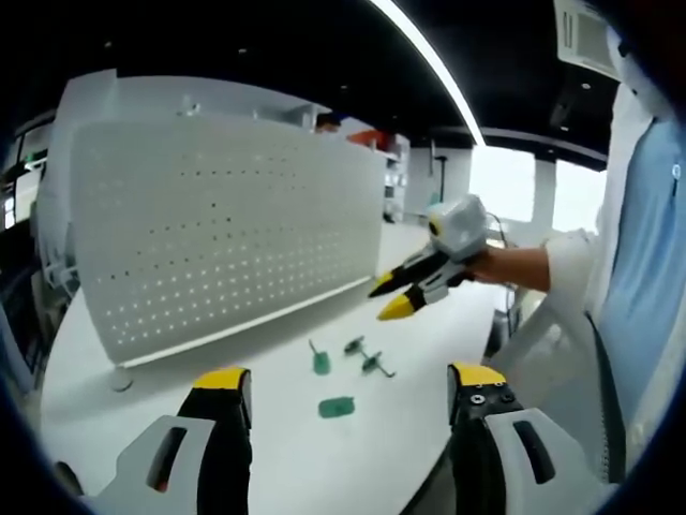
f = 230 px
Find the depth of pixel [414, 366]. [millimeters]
323 millimeters

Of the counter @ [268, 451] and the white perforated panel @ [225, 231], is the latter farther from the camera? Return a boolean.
true

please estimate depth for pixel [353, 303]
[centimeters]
53.0 centimeters

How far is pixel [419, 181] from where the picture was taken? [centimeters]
495.3 centimeters

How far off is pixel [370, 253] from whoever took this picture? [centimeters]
65.4 centimeters

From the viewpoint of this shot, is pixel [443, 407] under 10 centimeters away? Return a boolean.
false

